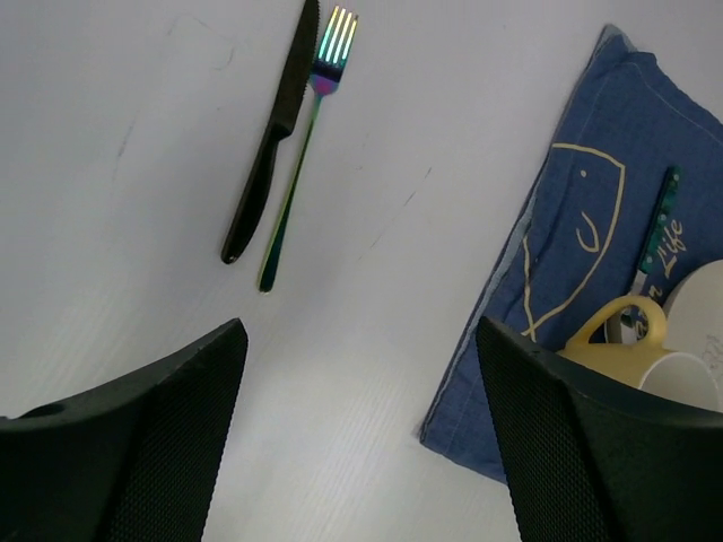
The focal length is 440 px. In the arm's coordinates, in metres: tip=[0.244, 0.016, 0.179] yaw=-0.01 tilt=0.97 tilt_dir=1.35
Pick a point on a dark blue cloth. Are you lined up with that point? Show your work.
Dark blue cloth: pixel (628, 124)
Where the gripper would land, going straight down: (291, 314)
Gap right in the picture ≈ 0.314 m
Gap up in the picture ≈ 0.174 m
Picture right, in the arm's axes = (cos(yaw), sin(yaw)) = (cos(-0.01), sin(-0.01)) = (1.000, -0.010)
Picture up, in the arm's axes = (-sin(yaw), cos(yaw)) = (0.010, 1.000)
Move = gap right × picture right + gap up × picture up = 0.314 × (1.000, -0.010) + 0.174 × (0.010, 1.000) = (0.316, 0.171) m
Goal = tip + move = (0.244, 0.016) + (0.316, 0.171) = (0.560, 0.187) m
Distance to move = √(0.316² + 0.171²) = 0.359 m
Lined up (within 0.02 m)? 0.359 ≥ 0.02, so no
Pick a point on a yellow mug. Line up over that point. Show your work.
Yellow mug: pixel (679, 377)
Where the gripper would land, going straight down: (291, 314)
Gap right in the picture ≈ 0.263 m
Gap up in the picture ≈ -0.046 m
Picture right, in the arm's axes = (cos(yaw), sin(yaw)) = (cos(-0.01), sin(-0.01)) = (1.000, -0.010)
Picture up, in the arm's axes = (-sin(yaw), cos(yaw)) = (0.010, 1.000)
Move = gap right × picture right + gap up × picture up = 0.263 × (1.000, -0.010) + (-0.046) × (0.010, 1.000) = (0.263, -0.049) m
Goal = tip + move = (0.244, 0.016) + (0.263, -0.049) = (0.507, -0.033) m
Distance to move = √(0.263² + (-0.049)²) = 0.268 m
Lined up already (within 0.02 m)? 0.268 ≥ 0.02, so no
